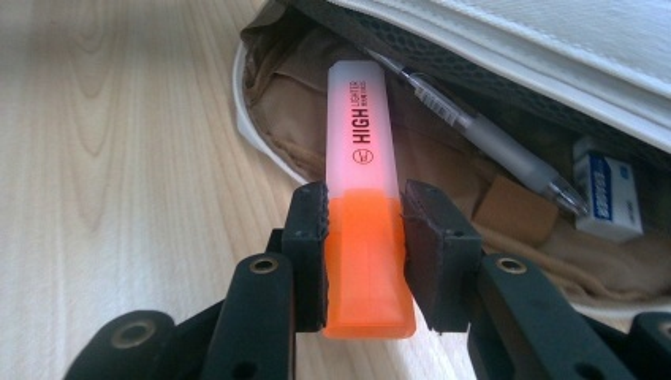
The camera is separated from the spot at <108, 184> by 159 millimetres.
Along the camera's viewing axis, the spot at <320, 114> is 167 millimetres out.
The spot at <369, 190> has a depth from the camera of 92 millimetres.
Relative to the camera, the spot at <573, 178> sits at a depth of 147 millimetres.
